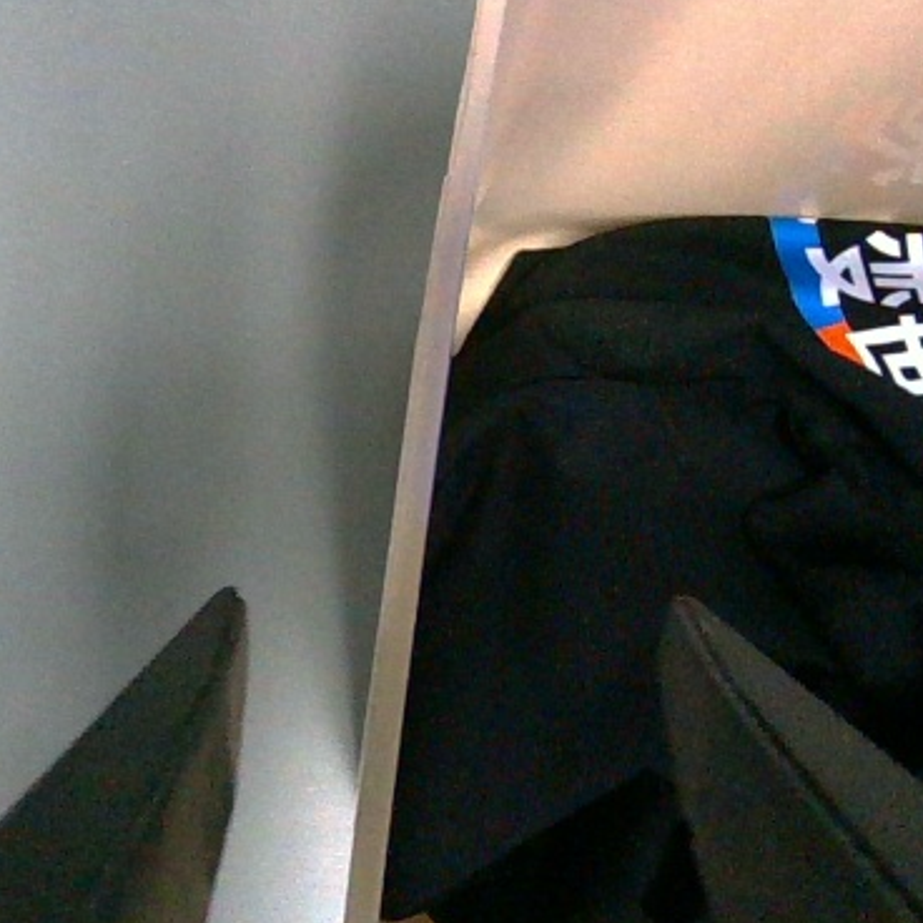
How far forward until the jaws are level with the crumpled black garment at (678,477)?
15.2 centimetres

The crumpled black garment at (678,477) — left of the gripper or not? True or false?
False

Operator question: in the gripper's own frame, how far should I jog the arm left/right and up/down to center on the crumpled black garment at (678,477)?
Right by 7.9 centimetres; down by 7.8 centimetres

